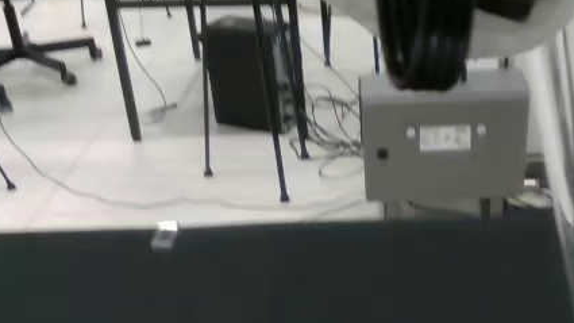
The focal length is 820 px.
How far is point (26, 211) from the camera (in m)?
2.54
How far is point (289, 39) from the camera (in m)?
2.94
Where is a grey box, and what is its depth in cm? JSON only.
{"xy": [442, 139], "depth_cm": 220.4}
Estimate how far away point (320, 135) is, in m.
2.98
